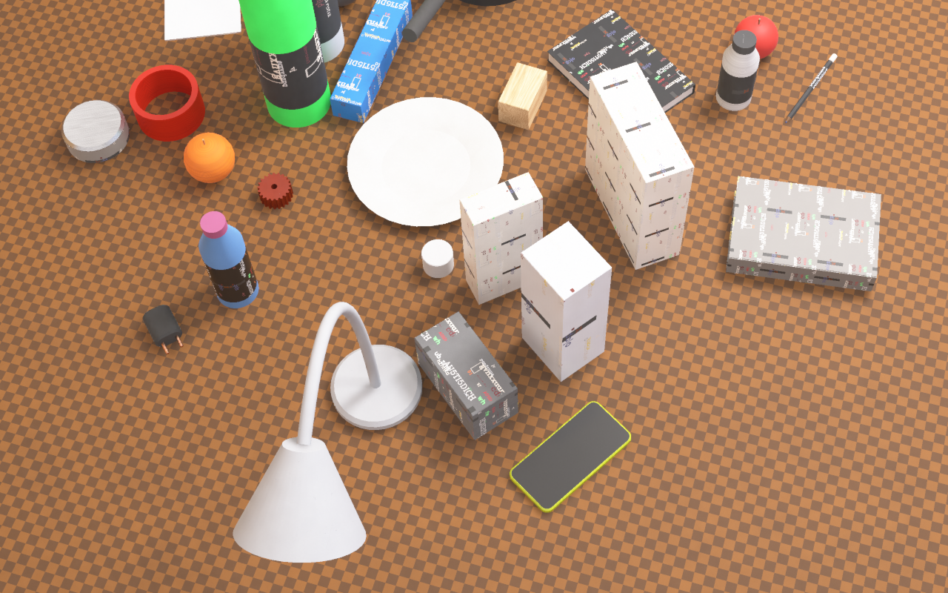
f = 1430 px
What distance separates the bottle at pixel (x=227, y=262) from the camera? -> 1.70 meters
What distance separates the gear at pixel (x=275, y=190) from the camera? -> 1.85 meters
What distance separates the block at pixel (x=522, y=95) from the camera? -> 1.88 meters
What distance separates the spot at pixel (x=129, y=279) from the camera? -> 1.82 meters
What distance separates the box at pixel (x=370, y=59) from the camera? -> 1.93 meters
What distance separates the spot at pixel (x=607, y=505) from the camera? -> 1.64 meters
